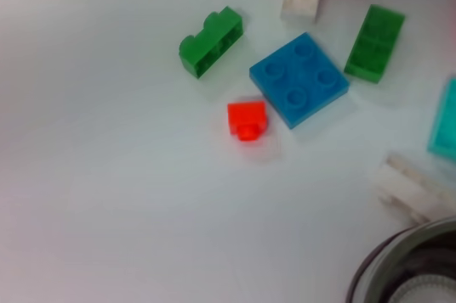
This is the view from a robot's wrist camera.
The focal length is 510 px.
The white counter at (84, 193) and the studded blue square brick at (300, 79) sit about 10.0 centimeters from each other.
